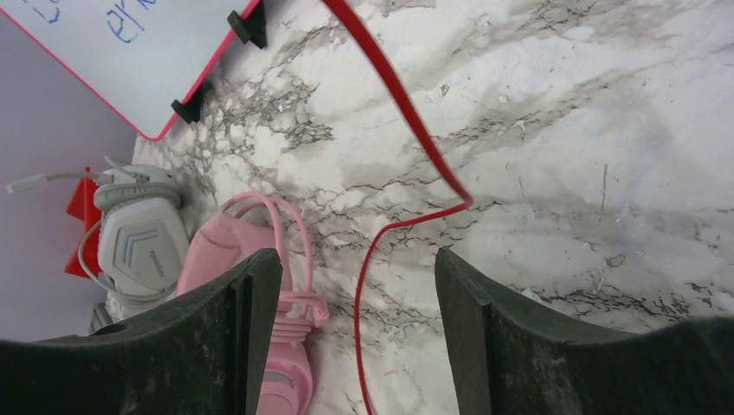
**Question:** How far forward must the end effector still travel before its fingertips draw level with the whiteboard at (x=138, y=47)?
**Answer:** ~14 in.

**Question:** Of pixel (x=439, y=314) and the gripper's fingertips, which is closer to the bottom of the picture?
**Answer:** Pixel (x=439, y=314).

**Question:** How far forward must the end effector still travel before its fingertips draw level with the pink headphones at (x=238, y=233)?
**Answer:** ~4 in.

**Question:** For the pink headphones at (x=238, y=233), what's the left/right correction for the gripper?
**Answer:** Left by 4 in.

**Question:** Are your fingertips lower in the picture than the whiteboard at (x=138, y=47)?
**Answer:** Yes.

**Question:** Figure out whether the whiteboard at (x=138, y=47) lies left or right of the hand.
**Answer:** Left.

